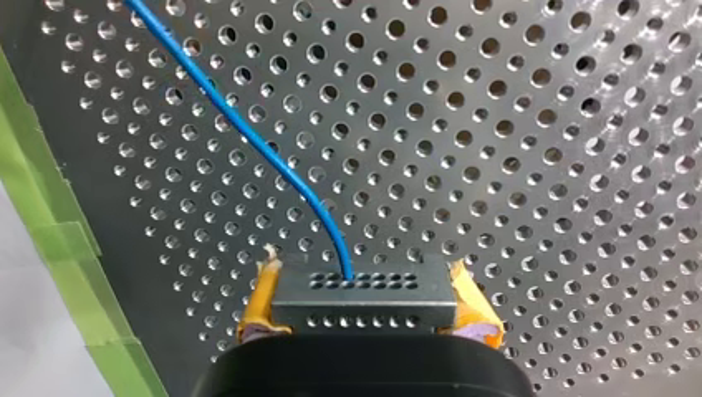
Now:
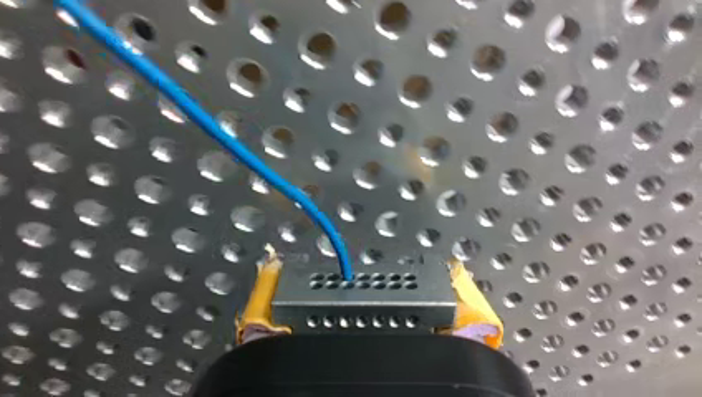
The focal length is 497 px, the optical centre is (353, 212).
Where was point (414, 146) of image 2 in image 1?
[468, 204]
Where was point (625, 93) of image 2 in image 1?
[588, 192]
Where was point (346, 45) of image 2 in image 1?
[440, 149]
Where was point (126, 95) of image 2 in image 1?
[329, 158]
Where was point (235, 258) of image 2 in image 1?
[359, 252]
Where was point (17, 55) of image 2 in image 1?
[285, 134]
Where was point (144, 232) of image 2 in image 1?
[316, 229]
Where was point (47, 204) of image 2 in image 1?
[273, 206]
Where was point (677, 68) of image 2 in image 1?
[619, 183]
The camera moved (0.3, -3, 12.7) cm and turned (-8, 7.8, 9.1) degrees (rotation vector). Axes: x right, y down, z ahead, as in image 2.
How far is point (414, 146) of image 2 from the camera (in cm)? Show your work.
Same point in image 1: (468, 204)
Lens distortion: small
Corrected for the turn = (468, 204) rotated by (8, -7.8, -9.1) degrees = (392, 122)
Parallax in y = 122 - 146 = -24 px
Pixels from centre = 122 - 212 = -90 px
Depth = (focal length * move down - pixels from centre * move ahead) / parallax = (497 * (-3) - (-90) * 12.7) / (-24) = (-1491 - (-1143)) / (-24) = -348 / (-24) = 14.5 cm
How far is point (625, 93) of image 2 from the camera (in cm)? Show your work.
Same point in image 1: (588, 192)
Lens distortion: small
Corrected for the turn = (588, 192) rotated by (8, -7.8, -9.1) degrees = (502, 94)
Parallax in x = 502 - 625 = -123 px
Pixels from centre = 502 - 353 = 149 px
Depth = (focal length * move right - pixels from centre * move ahead) / parallax = (497 * 0.3 - 149 * 12.7) / (-123) = (149.1 - 1892.3) / (-123) = -1743.2 / (-123) = 14.2 cm
